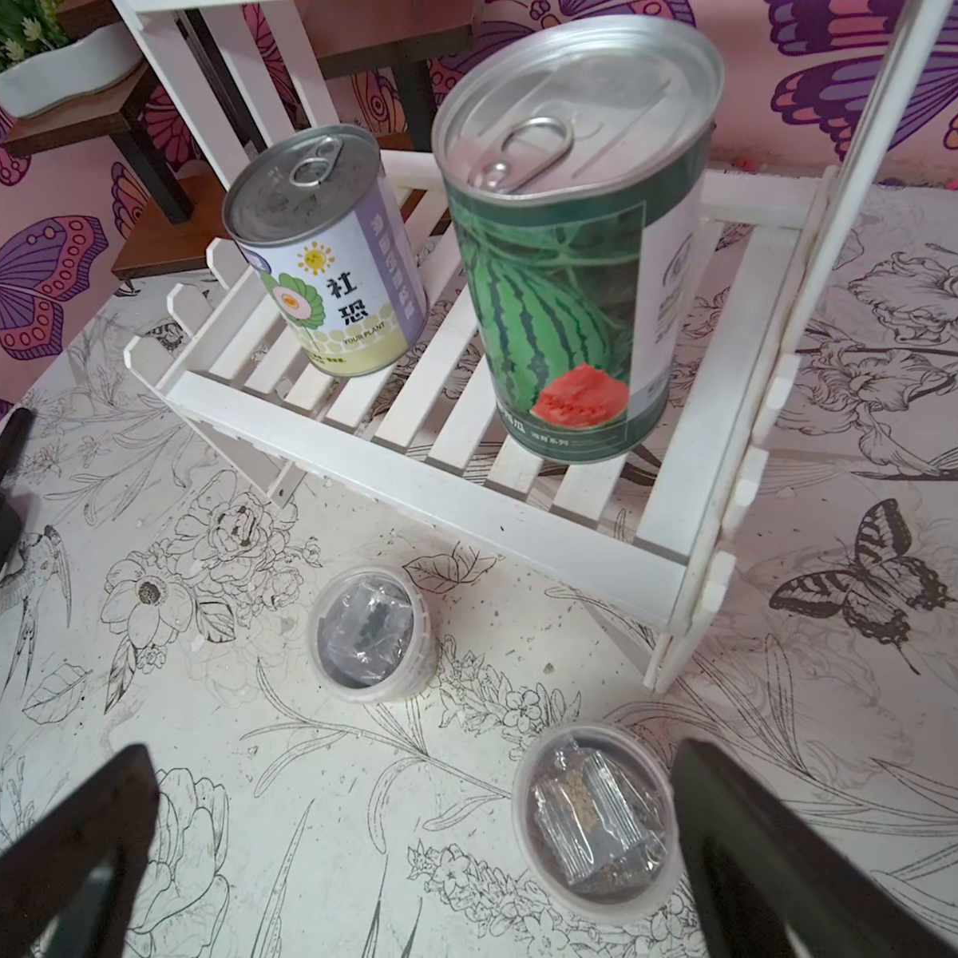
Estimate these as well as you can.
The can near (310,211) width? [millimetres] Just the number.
67
